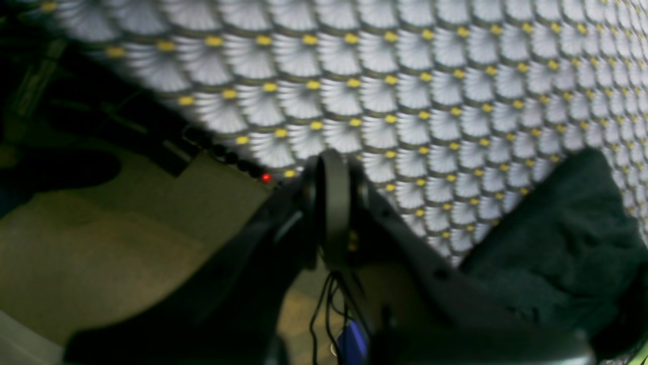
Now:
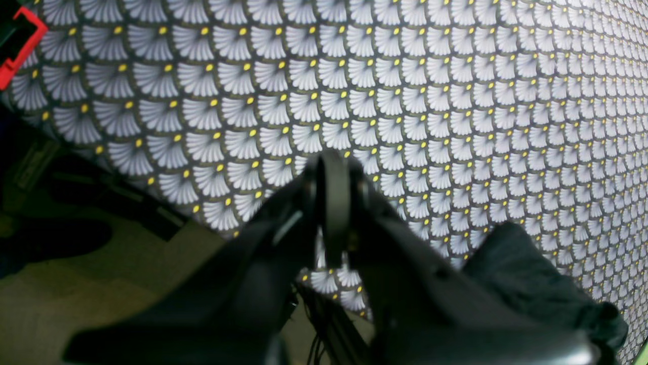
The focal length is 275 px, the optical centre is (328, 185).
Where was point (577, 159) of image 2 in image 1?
out of view
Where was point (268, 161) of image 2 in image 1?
[287, 40]
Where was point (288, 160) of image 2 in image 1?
[315, 40]
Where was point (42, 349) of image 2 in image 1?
[64, 275]
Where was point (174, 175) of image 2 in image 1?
[156, 48]
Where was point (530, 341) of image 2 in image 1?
on the gripper
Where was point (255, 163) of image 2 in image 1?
[269, 40]
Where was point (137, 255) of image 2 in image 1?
[147, 189]
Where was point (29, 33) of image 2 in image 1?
out of view
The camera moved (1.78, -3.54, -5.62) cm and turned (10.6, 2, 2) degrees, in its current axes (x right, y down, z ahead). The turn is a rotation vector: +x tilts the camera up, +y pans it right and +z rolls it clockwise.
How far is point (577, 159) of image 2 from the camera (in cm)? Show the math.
Same point in image 1: out of view, so can't triangulate
Depth ≈ 34.5 cm
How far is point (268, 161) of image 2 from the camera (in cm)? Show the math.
Same point in image 1: (287, 40)
Lens distortion: small
Corrected for the turn = (287, 40) rotated by (-10.6, -2, -2) degrees = (277, 101)
Disparity in y = 101 − 161 = -60 px
Pixels from centre = 101 − 185 = -84 px
Depth = (focal length × move down − pixels from centre × move ahead) / disparity = (275 × (-3.54) − (-84) × (-5.62)) / (-60) = (-973.5 − 472.08) / (-60) = -1445.58 / (-60) = 24.1 cm
